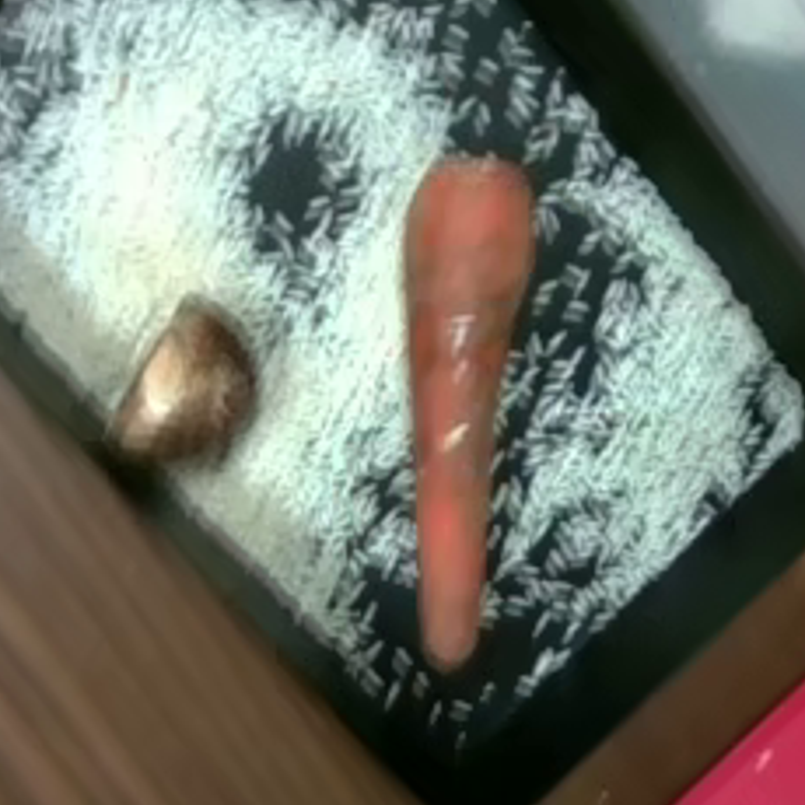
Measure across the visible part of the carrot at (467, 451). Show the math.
Physical size ≈ 14.3 cm
Endpoints: (467, 159), (467, 656)
Size in pixels = 656 − 159 = 497 px
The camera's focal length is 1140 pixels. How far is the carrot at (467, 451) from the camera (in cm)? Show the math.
Distance from the camera = focal length × physical size ÷ size in pixels = 1140 × 14.3 ÷ 497 = 32.8 cm
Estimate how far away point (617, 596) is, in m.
0.366
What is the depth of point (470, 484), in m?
0.326
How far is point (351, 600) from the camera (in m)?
0.341
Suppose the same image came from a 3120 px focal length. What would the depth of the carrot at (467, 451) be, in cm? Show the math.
Distance from the camera = focal length × physical size ÷ size in pixels = 3120 × 14.3 ÷ 497 = 89.8 cm
